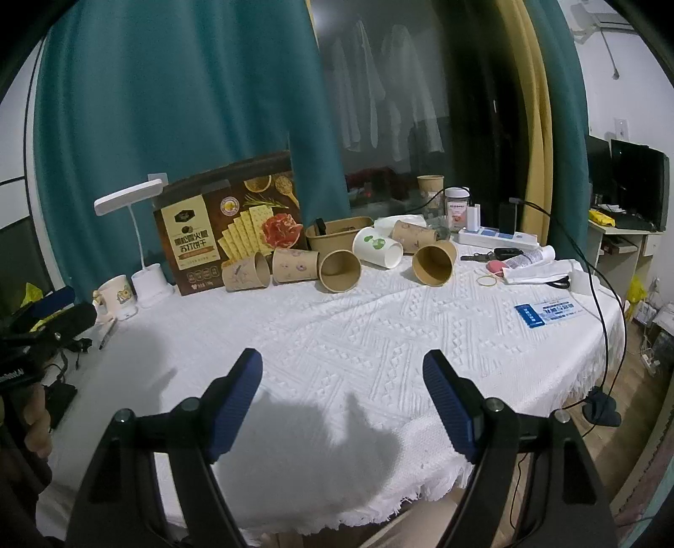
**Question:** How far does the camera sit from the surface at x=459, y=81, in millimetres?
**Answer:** Approximately 847 mm.

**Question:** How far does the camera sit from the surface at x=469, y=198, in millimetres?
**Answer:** Approximately 569 mm.

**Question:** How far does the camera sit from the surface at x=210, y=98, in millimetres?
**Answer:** Approximately 457 mm.

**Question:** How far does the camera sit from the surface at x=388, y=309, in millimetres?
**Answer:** Approximately 382 mm.

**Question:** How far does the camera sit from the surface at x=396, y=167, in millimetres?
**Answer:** Approximately 1146 mm.

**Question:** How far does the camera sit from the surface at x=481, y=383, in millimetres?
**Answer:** Approximately 227 mm.

